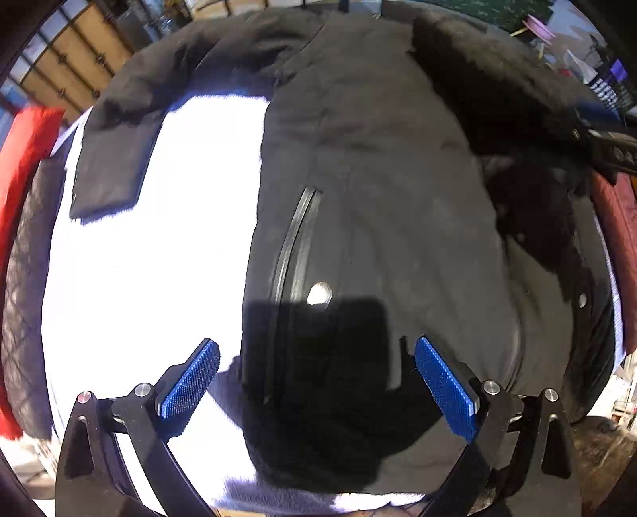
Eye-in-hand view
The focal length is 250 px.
Can you see a silver snap? Reply YES or NO.
=> YES
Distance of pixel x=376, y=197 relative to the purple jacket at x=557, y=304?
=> I don't see a purple jacket.
Depth reading at the white sheet at x=159, y=278?
=> approx. 0.204 m
